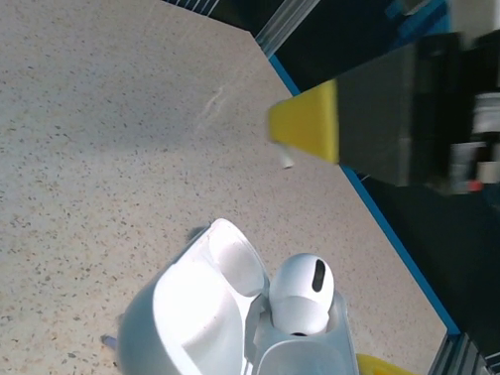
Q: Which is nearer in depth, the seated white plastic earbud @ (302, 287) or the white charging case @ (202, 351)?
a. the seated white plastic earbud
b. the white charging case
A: b
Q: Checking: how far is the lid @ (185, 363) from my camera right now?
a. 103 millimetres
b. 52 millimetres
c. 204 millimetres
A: b
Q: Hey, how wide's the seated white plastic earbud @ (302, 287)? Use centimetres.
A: 1.5 centimetres
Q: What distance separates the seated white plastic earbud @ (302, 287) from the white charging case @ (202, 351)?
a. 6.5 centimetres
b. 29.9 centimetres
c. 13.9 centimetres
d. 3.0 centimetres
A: d
